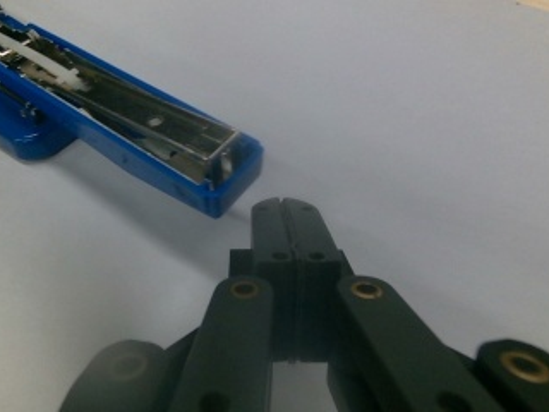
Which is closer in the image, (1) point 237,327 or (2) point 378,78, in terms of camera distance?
(1) point 237,327

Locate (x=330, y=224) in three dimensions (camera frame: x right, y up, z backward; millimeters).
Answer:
(20, -6, -135)

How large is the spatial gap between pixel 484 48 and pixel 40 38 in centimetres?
21.4

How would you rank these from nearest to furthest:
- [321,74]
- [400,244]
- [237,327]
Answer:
1. [237,327]
2. [400,244]
3. [321,74]

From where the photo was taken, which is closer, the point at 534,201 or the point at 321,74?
the point at 534,201

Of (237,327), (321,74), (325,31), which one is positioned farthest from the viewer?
(325,31)

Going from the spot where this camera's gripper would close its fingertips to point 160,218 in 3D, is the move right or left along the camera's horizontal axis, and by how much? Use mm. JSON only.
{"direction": "left", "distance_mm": 41}

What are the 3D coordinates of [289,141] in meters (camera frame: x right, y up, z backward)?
(0.006, 0.027, -0.156)

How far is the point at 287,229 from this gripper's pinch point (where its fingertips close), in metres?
0.024

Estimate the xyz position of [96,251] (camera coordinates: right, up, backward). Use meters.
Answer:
(-0.060, -0.015, -0.121)

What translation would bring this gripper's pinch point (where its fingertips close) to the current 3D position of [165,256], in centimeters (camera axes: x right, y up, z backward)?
(-3.7, -1.0, -0.9)

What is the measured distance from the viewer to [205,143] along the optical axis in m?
0.102

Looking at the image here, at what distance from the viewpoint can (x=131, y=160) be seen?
0.108m

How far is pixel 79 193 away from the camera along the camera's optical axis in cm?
13.3

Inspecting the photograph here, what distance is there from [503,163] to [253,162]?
0.368 feet

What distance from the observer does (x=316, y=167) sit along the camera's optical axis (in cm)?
15.0

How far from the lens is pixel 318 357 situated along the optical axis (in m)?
0.080

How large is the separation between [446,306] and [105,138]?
0.386 feet

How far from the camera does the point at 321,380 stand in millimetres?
103

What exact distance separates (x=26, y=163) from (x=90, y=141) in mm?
41

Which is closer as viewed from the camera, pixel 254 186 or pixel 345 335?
pixel 345 335

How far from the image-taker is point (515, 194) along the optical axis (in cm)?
14.9

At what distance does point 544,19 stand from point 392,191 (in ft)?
0.570

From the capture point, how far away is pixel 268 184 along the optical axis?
0.468 ft

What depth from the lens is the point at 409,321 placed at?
0.205 feet

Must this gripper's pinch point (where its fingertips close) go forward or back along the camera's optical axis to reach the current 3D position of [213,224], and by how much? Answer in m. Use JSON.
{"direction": "forward", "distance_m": 0.018}

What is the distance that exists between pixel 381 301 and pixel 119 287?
83 mm
